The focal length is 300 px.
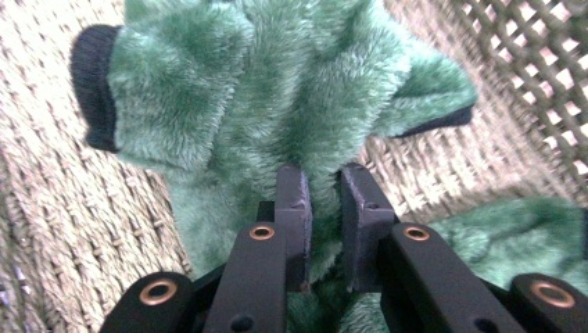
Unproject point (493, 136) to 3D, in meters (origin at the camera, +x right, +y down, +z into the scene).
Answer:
(0.103, -0.016, 0.155)

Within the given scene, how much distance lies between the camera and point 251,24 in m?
0.096

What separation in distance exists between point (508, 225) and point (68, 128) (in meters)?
0.220

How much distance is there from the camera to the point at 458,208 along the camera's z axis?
0.150 meters

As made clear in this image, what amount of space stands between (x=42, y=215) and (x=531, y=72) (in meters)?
0.251

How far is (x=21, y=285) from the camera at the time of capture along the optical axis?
14.2 cm

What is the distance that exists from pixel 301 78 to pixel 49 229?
15.0 centimetres

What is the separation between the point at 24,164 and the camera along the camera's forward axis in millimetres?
159

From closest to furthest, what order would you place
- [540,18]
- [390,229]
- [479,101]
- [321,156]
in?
[390,229]
[321,156]
[540,18]
[479,101]

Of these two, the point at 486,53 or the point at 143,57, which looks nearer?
the point at 143,57

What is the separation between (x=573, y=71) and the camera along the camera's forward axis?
0.406 ft

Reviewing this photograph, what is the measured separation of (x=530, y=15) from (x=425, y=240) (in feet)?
0.410

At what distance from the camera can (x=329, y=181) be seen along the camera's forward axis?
10.0 cm

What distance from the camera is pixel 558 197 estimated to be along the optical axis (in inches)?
5.85

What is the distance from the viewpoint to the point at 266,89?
0.100 meters

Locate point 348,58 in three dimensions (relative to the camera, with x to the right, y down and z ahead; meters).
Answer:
(0.017, -0.034, 0.094)

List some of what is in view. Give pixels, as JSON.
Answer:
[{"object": "green plush cloth", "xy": [278, 104]}]

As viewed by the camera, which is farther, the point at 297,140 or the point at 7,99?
the point at 7,99
